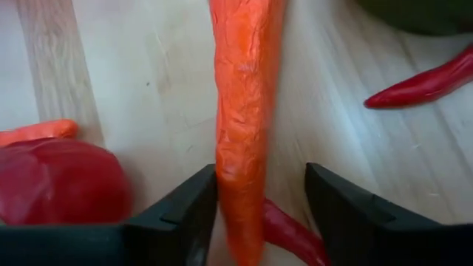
[INFO] the carrot near 247,19 sideways distance from gripper: Left 0.8 cm.
[INFO] the thin red chili near 437,81 sideways distance from gripper: Right 6.2 cm.
[INFO] sensor-to-carrot near 247,19 distance: 9.0 cm.
[INFO] Own-frame vertical TCP shift toward the carrot near 247,19: Up.
